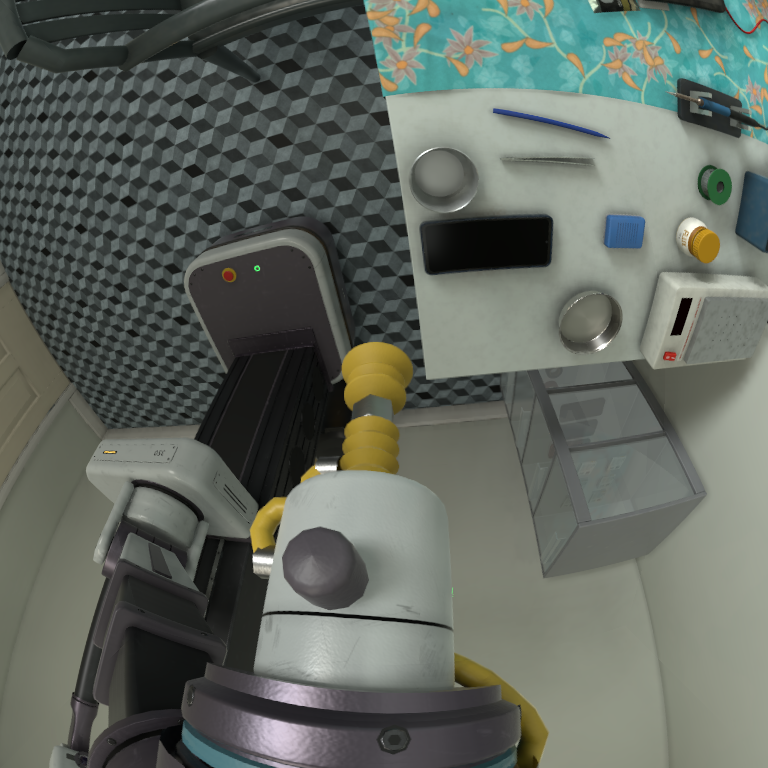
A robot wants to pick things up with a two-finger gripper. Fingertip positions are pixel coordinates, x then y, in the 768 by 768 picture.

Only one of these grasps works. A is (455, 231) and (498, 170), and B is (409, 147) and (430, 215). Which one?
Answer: B

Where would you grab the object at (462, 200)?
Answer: [[408, 198], [475, 156]]

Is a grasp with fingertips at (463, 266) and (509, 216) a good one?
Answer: No

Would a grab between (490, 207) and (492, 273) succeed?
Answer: Yes

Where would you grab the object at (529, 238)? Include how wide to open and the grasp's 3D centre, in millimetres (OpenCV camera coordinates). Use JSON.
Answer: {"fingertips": [[485, 207], [488, 273]], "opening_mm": 90, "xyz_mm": [128, -176, 405]}

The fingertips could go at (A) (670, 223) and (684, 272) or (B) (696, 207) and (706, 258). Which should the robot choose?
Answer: B

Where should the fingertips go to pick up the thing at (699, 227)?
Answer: [[684, 260], [704, 216]]

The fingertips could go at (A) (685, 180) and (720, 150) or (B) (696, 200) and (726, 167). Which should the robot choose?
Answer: B

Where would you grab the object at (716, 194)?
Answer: [[706, 206], [716, 160]]

